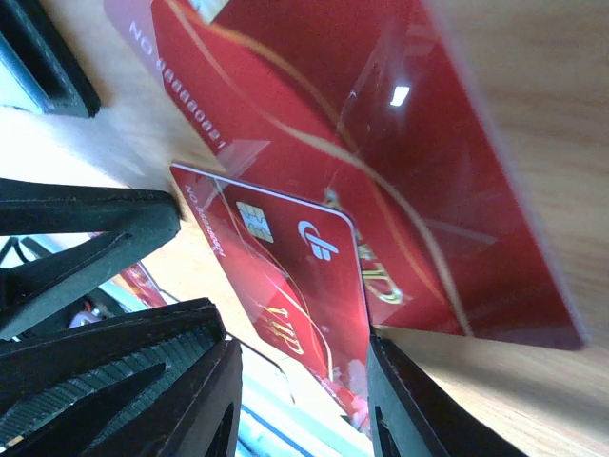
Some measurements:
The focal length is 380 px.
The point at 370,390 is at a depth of 9.6 centimetres.
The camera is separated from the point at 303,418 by 22.1 centimetres.
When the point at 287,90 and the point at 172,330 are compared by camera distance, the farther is the point at 172,330.
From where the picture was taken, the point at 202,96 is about 6.9 centimetres away.
